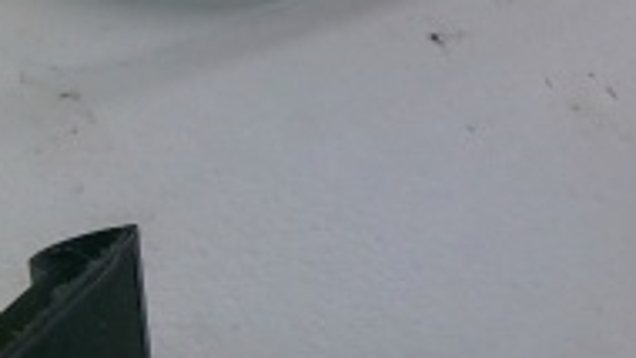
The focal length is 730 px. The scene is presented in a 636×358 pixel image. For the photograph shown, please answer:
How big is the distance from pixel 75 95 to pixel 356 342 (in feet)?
0.35

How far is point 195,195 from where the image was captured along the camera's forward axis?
18.4 cm

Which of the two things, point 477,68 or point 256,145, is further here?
point 477,68

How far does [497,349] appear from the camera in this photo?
0.522 feet

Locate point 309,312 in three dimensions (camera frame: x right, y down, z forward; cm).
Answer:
(-0.2, 3.0, 16.2)

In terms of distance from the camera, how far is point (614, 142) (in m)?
0.21

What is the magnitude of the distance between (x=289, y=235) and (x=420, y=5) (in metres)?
0.12

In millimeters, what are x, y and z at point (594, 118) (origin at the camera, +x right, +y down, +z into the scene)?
(85, -18, 220)

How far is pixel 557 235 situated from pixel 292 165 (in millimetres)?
72

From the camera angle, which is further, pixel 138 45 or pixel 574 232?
pixel 138 45

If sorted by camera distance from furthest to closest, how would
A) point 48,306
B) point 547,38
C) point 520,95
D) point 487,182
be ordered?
point 547,38 → point 520,95 → point 487,182 → point 48,306

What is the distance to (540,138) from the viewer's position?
0.21 meters

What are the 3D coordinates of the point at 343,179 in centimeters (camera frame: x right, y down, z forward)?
(0.7, 0.0, 19.3)

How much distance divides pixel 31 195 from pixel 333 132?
79mm

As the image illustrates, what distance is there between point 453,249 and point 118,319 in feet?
0.35

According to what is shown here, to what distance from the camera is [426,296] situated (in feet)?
0.55

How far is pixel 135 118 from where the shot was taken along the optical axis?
20.2 centimetres

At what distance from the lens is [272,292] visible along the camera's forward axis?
16.5cm

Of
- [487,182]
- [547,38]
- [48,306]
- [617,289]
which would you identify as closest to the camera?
[48,306]

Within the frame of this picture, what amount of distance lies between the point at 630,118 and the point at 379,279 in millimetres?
107

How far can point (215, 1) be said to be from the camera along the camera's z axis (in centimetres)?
24.5

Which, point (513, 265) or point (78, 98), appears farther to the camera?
point (78, 98)

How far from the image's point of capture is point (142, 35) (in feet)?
0.75
